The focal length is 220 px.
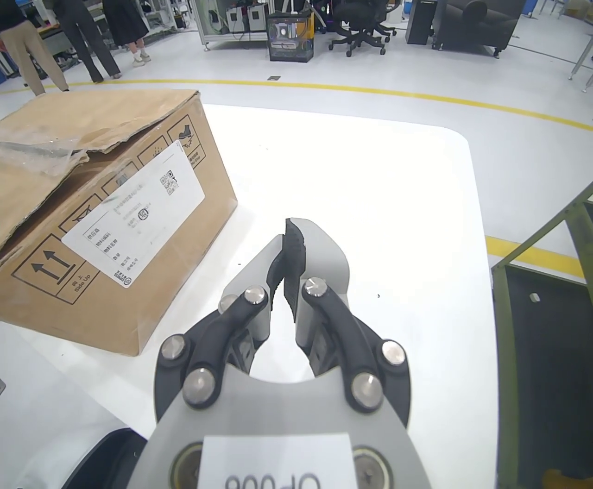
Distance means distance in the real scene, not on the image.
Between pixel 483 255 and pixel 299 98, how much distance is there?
6.719 ft

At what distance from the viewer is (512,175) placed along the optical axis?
1196mm

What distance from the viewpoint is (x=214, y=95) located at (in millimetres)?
2089

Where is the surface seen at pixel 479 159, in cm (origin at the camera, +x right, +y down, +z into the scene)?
(120.2, -48.7, 129.0)

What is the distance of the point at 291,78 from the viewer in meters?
2.156

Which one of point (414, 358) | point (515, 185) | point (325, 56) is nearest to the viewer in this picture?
point (414, 358)

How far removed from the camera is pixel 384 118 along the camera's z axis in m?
1.620

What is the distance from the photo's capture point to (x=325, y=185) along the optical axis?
35.5 centimetres

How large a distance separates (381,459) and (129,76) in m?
3.939

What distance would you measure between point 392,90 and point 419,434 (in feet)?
7.894

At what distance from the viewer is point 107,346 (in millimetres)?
196

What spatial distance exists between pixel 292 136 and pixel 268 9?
3217 mm

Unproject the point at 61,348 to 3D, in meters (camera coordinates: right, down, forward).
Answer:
(-0.262, 0.129, 0.243)

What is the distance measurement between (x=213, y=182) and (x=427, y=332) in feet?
0.964

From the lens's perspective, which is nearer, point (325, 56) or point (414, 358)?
point (414, 358)

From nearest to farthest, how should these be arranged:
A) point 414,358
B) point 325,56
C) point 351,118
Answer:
point 414,358 → point 351,118 → point 325,56

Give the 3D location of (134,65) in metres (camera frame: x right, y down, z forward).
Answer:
(-2.140, -2.438, 2.949)

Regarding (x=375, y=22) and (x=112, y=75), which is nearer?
(x=375, y=22)

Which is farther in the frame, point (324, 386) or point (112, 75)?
point (112, 75)

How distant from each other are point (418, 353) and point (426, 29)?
392.0 centimetres

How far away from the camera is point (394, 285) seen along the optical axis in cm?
25.1

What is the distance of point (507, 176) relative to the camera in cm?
119.6

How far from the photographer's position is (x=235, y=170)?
40.0 cm
